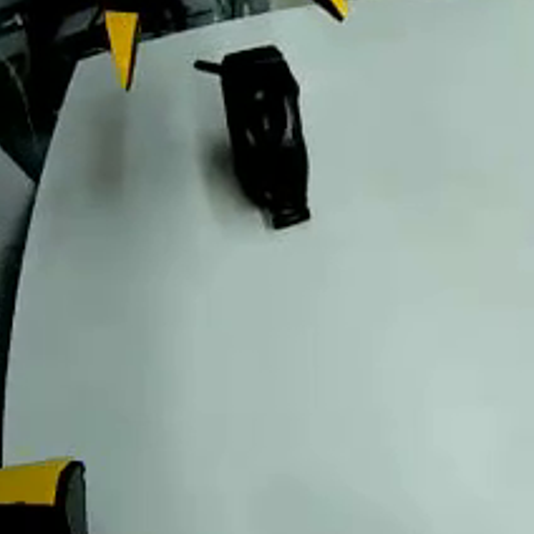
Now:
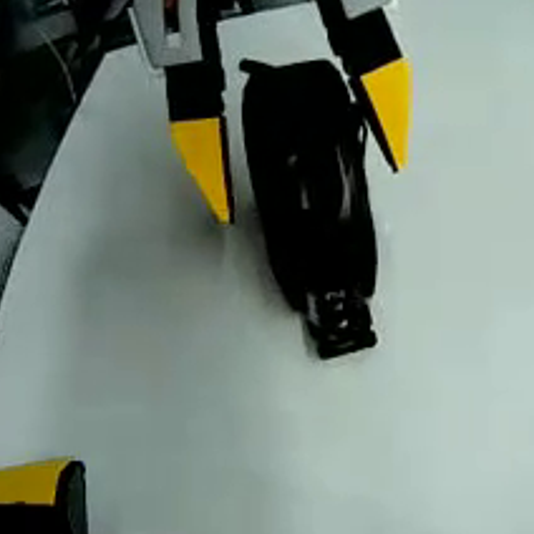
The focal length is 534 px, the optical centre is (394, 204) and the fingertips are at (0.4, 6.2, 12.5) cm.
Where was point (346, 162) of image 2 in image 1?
[290, 107]
